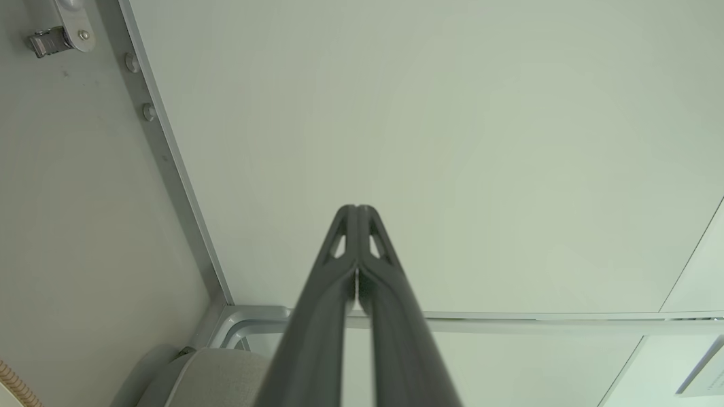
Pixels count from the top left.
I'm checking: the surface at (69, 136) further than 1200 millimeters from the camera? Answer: no
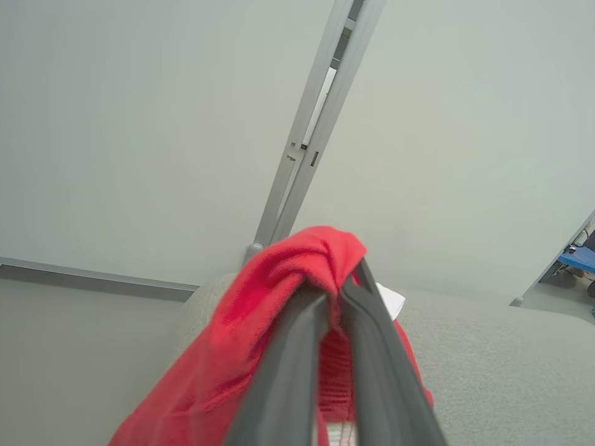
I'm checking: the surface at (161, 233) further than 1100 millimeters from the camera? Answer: no
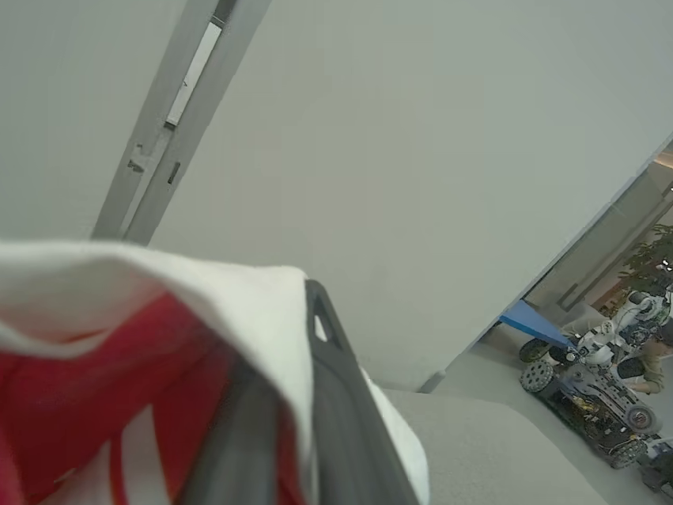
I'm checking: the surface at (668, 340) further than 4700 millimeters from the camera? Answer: no
